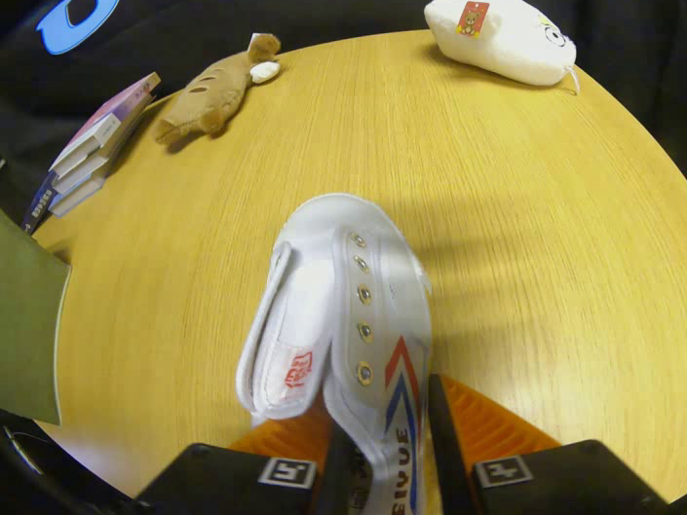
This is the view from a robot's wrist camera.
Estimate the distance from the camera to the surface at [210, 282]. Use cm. I'd estimate 23.8cm.
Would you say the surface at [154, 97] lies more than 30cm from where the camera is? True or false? true
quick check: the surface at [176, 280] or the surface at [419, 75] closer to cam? The surface at [176, 280] is nearer the lens.
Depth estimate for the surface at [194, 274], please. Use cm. Depth: 24.9cm.
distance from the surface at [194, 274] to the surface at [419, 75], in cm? About 36.3cm apart.
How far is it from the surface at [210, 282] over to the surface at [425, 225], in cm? Straight line: 17.0cm.
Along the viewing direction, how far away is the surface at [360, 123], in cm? 30.2cm from the camera.
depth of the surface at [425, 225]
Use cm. Roughly 21.1cm from the viewpoint.
